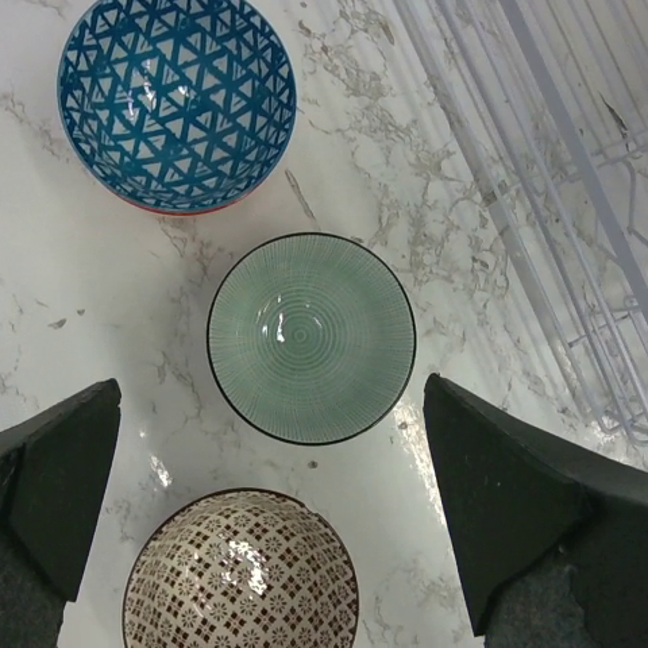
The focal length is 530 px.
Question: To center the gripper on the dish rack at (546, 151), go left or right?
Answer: To grasp the dish rack at (546, 151), the jaws have to slide right.

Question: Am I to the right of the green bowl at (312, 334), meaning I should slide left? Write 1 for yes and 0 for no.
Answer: 0

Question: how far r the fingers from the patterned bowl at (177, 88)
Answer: From the fingertips, the distance to the patterned bowl at (177, 88) comes to 23.0 centimeters.

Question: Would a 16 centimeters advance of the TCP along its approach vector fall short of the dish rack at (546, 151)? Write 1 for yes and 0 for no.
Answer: 1

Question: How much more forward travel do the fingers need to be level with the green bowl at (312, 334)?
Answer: The forward distance from the fingertips along the gripper's axis to the green bowl at (312, 334) is 12.2 centimeters.

